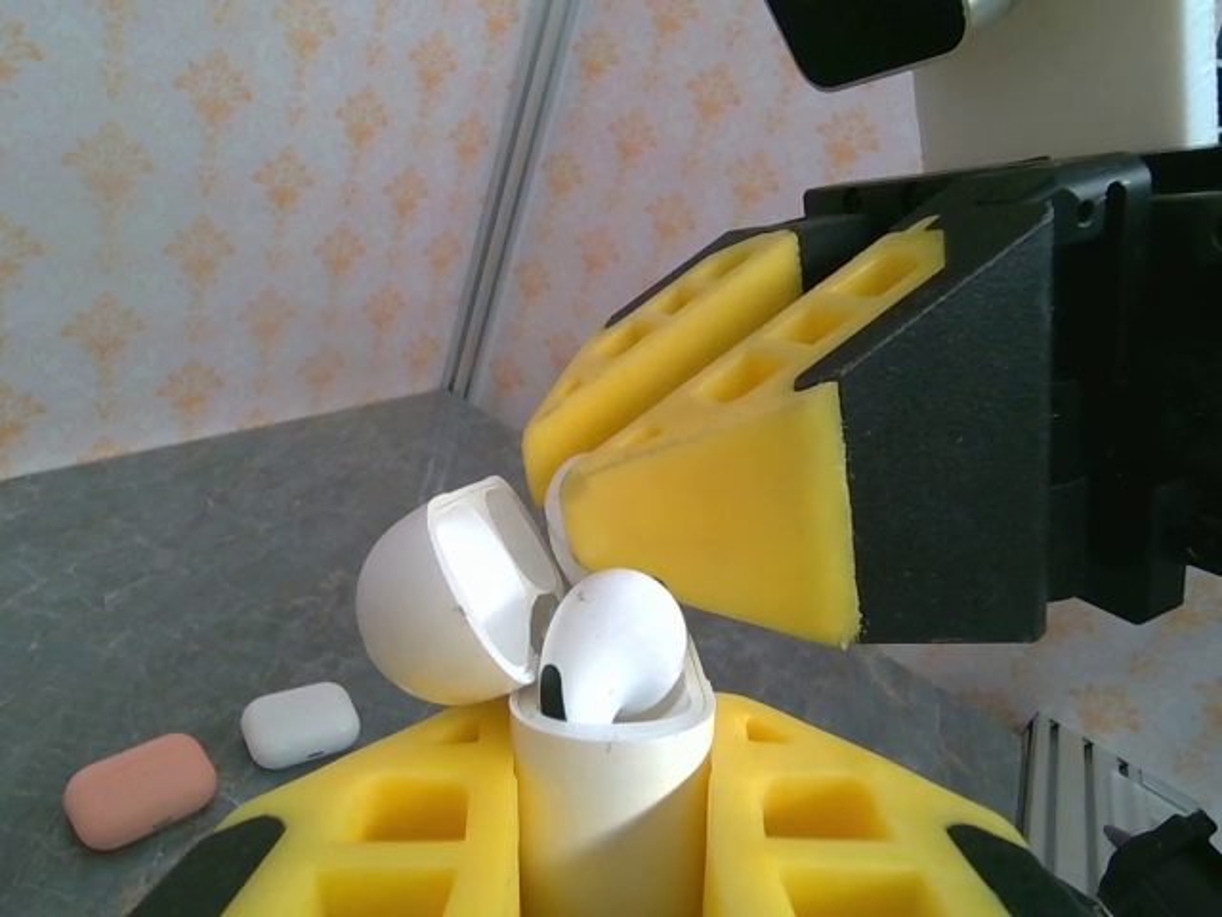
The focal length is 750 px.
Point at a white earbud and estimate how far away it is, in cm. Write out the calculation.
Location: (613, 654)
Endpoints: (543, 646), (686, 646)
Span in the image = 686 - 543 = 143 px
Real span ≈ 1.5 cm
Distance from the camera = focal length · real span / span in the image = 750 · 1.5 / 143 = 7.9 cm
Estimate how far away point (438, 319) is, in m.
0.89
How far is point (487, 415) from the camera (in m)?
0.88
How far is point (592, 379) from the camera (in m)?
0.12
